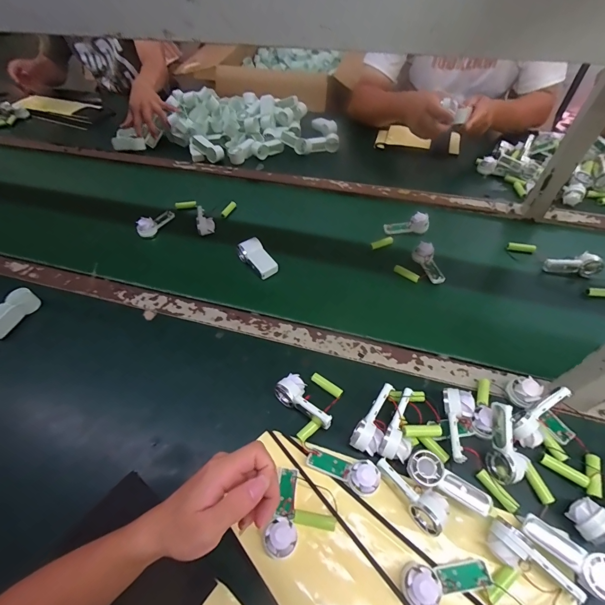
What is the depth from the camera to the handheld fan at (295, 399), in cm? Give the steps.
Edge pixels: (284, 377), (326, 429)
Real size across the view ≈ 9.7 cm
Size in pixels = √((326 − 284)² + (429 − 377)²) = 67 px
Focal length ≈ 330 px
Depth = focal length × real size / size in pixels = 330 × 9.7 / 67 = 47.8 cm
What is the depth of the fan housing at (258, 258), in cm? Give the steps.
Edge pixels: (243, 241), (270, 276)
Real size across the view ≈ 9.0 cm
Size in pixels = √((270 − 243)² + (276 − 241)²) = 44 px
Depth = focal length × real size / size in pixels = 330 × 9.0 / 44 = 67.5 cm
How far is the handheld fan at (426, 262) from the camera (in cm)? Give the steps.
Edge pixels: (421, 241), (437, 284)
Real size across the view ≈ 9.0 cm
Size in pixels = √((437 − 421)² + (284 − 241)²) = 46 px
Depth = focal length × real size / size in pixels = 330 × 9.0 / 46 = 64.6 cm
